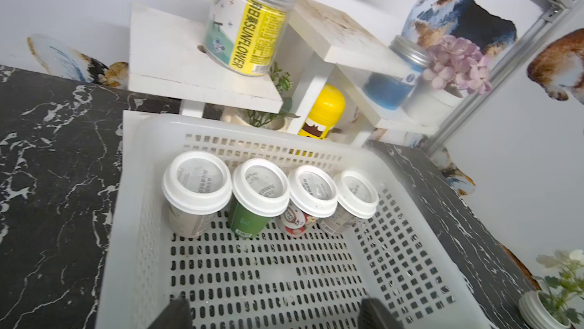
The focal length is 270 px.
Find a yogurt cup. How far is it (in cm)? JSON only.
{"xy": [196, 177], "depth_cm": 28.8}
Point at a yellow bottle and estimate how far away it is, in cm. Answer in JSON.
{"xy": [327, 110], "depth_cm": 43.1}
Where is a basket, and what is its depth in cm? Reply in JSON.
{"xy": [274, 290], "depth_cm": 30.9}
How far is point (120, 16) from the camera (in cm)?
40.4
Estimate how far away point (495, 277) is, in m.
0.509
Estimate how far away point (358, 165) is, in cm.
40.5
